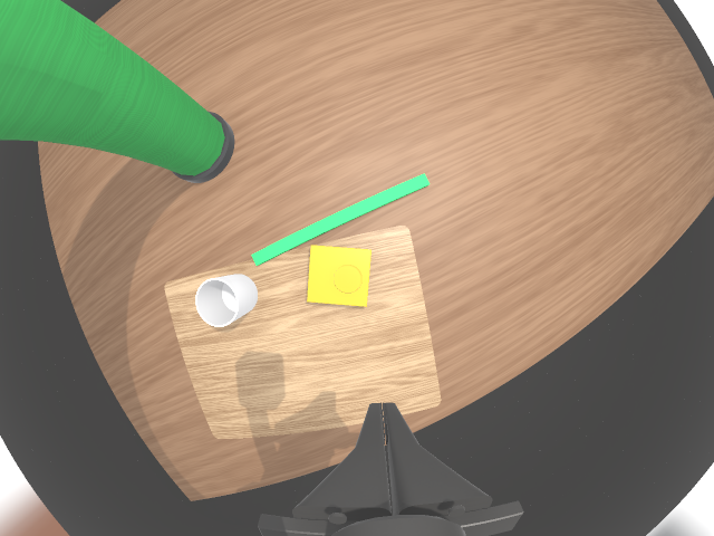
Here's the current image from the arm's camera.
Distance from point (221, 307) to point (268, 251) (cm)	8.6
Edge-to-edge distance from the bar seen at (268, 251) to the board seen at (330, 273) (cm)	0.7
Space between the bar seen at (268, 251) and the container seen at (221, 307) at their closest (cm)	1.8
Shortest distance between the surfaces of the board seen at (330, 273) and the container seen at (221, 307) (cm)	6.1
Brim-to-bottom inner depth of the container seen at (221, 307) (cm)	6.1
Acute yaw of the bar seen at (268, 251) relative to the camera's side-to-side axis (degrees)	25
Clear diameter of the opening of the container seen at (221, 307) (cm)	4.5
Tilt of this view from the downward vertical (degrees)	3
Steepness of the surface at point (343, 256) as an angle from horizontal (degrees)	0
